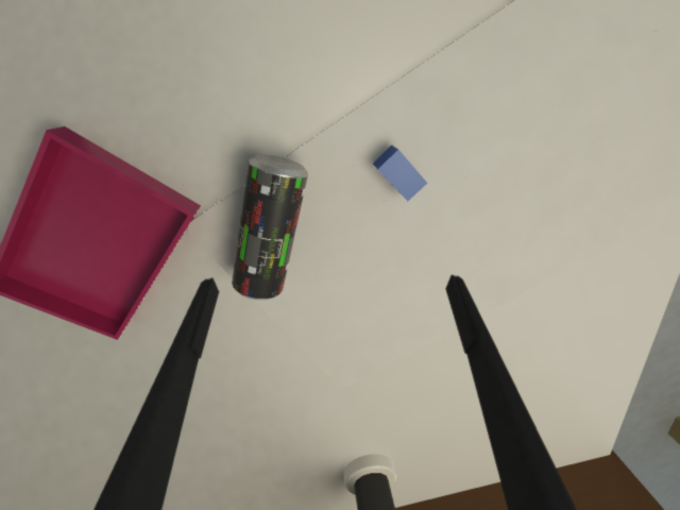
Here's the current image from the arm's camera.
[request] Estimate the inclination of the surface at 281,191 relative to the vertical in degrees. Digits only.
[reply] 79
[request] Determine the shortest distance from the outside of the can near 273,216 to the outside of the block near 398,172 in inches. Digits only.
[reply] 2.6
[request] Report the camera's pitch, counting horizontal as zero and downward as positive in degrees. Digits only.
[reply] 61
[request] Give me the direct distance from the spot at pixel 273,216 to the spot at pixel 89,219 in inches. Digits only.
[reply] 7.4
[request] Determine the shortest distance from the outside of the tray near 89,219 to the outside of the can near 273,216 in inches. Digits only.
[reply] 1.6
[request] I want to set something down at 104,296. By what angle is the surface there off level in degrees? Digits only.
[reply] 0
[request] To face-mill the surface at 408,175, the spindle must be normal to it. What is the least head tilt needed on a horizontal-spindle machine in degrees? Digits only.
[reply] 90
